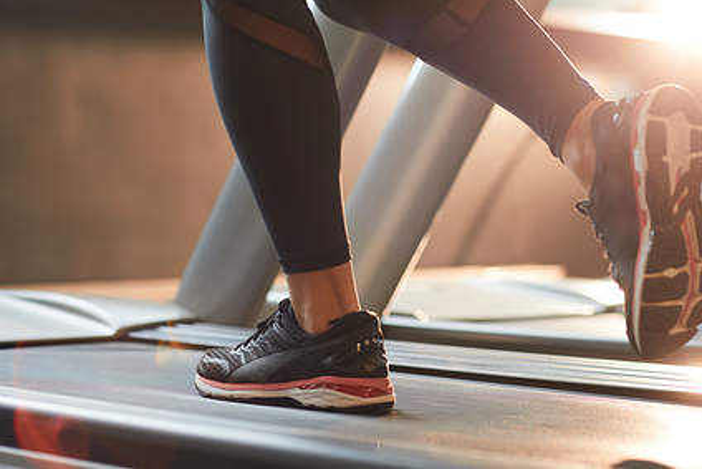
[request] Could you tell me how long the black running shoe near x=654, y=214 is in the real world? Use centimeters.
[reply] 25.0 cm
[request] Let me know the depth of the black running shoe near x=654, y=214. Use centimeters.
[reply] 108.7 cm
